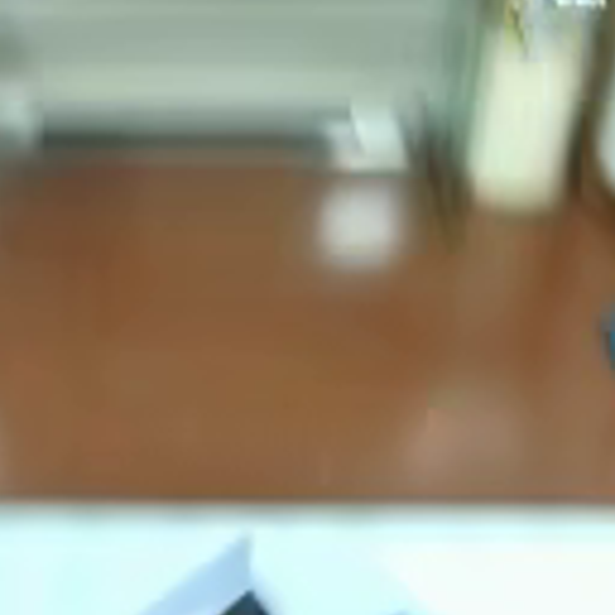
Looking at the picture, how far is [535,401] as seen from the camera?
2.697 ft

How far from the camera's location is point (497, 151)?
1043 millimetres

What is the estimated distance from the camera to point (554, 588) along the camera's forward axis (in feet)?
2.198

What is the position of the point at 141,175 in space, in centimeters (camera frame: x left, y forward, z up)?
(16.3, 108.9, 12.9)

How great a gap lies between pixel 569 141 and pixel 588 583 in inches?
19.75

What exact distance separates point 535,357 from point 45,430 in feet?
1.243

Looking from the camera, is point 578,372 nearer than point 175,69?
Yes

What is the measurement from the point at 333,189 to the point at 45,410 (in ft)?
1.326

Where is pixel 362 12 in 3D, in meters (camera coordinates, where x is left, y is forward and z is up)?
(-0.053, 1.082, 0.282)

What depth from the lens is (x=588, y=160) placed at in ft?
3.504

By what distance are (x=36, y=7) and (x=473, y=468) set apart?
2.024 ft

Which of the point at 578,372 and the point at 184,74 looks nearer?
the point at 578,372

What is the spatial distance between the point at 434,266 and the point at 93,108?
1.309 feet

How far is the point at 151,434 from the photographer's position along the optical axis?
778 mm

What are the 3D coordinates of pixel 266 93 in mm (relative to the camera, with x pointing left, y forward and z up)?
(42, 1131, 215)

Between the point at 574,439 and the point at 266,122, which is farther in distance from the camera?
the point at 266,122

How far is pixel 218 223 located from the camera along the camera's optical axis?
1.018 meters

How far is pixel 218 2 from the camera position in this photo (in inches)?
42.08

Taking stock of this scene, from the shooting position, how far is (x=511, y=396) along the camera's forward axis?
825 mm

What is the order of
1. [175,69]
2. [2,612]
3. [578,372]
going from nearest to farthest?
1. [2,612]
2. [578,372]
3. [175,69]

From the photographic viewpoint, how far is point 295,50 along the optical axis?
3.623 ft

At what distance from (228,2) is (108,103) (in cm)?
16.1

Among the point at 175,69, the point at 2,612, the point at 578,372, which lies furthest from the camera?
the point at 175,69
